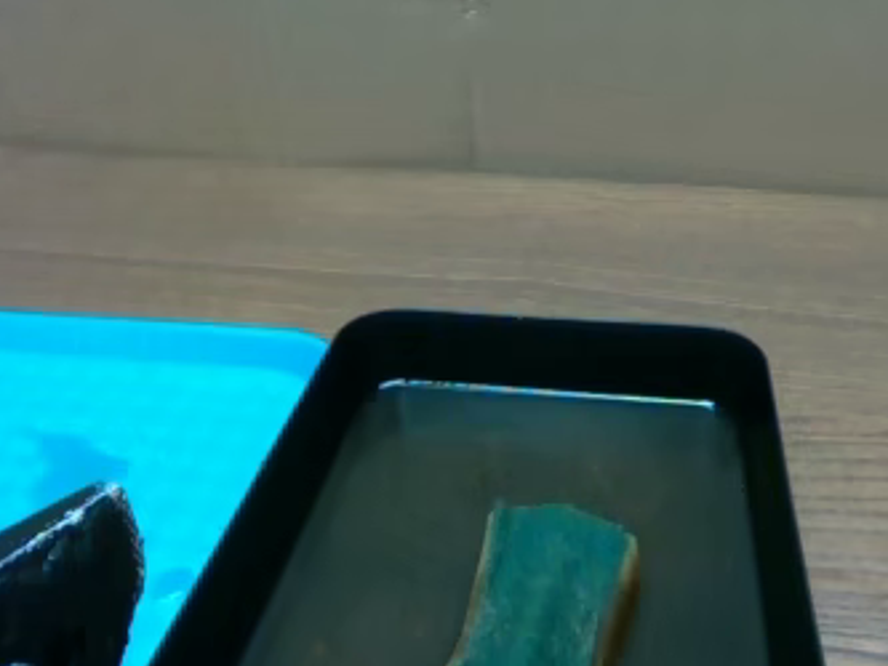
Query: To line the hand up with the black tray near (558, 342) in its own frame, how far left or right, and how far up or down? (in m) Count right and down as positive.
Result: (0.003, 0.143)
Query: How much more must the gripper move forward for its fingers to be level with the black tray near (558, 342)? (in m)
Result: 0.261
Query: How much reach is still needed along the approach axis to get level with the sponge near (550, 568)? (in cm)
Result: 13.5
